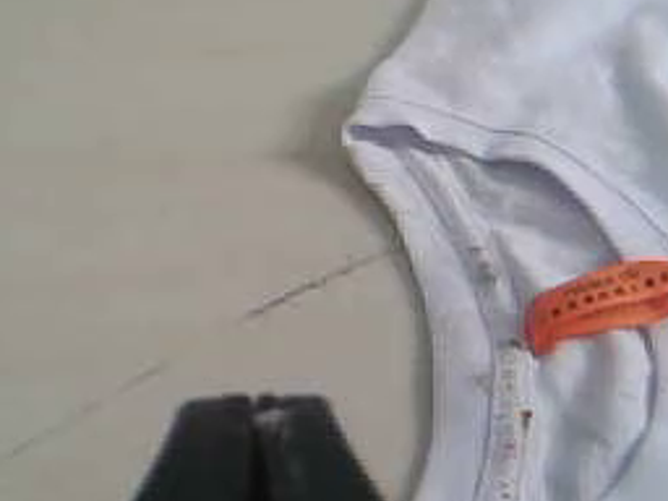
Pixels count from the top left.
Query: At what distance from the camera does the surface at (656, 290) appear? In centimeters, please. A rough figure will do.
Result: The depth is 37 centimeters.
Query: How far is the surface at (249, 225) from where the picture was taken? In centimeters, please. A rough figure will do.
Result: 41 centimeters, roughly.
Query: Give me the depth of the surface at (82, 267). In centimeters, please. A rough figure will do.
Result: The depth is 40 centimeters.
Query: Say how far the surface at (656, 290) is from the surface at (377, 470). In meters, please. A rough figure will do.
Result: Looks like 0.10 meters.
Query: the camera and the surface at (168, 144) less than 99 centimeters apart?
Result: Yep
